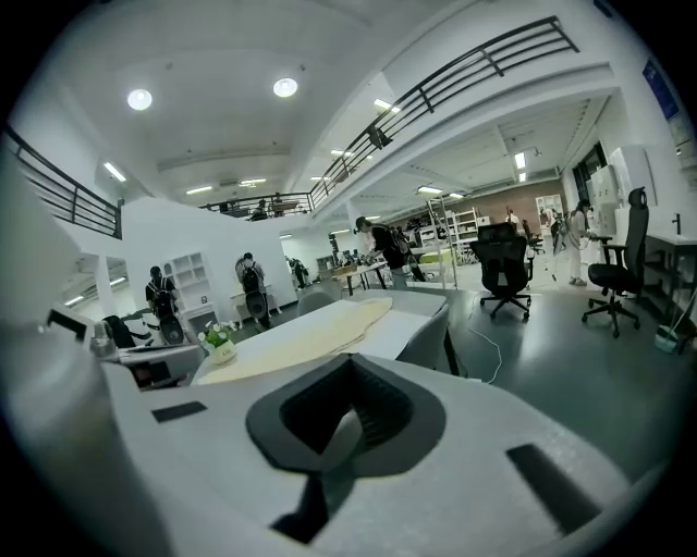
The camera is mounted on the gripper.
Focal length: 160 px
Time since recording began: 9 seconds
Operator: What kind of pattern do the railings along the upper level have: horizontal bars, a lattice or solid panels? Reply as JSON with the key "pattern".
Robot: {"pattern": "horizontal bars"}
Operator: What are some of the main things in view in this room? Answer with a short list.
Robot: People, office chairs, tables, shelves, potted flowers, ceiling lights
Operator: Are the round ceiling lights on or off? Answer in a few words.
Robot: They are on.
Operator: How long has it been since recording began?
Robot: It has been 9 seconds since recording began.
Operator: the depth at the point at 259,215? Round it. Spell it out.
Robot: Five hundred twenty-two centimetres
Operator: Depth comparison between the point at 265,156 and the pants at 317,332: which is farther?
Robot: The point at 265,156
Operator: Is the point at 404,162 set back farther from the camera than the point at 464,351? (yes/no)
Robot: Yes
Operator: The point at 315,342 and the pants at 317,332: distance? Round it. Spell it out.
Robot: Nine centimetres
